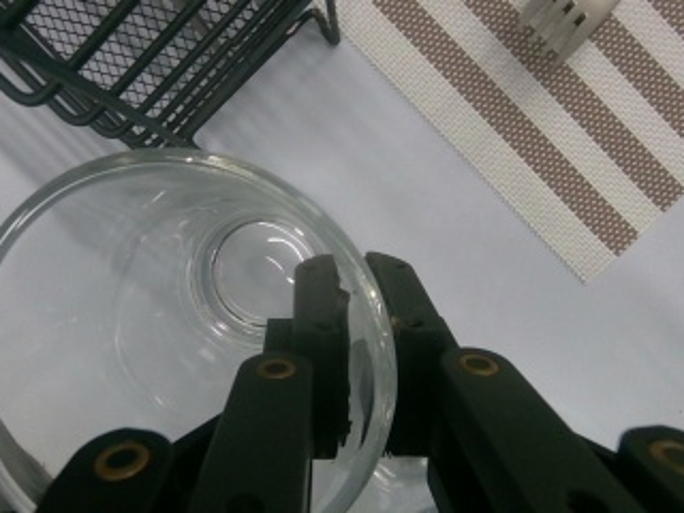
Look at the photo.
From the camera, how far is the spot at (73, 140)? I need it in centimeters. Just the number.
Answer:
16.5
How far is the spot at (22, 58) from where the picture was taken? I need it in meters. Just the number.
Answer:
0.059
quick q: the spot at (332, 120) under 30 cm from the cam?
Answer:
Yes.
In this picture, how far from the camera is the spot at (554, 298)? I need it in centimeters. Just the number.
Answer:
18.0
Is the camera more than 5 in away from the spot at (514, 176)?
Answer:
Yes.
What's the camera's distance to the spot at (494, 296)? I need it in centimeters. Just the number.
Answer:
17.9
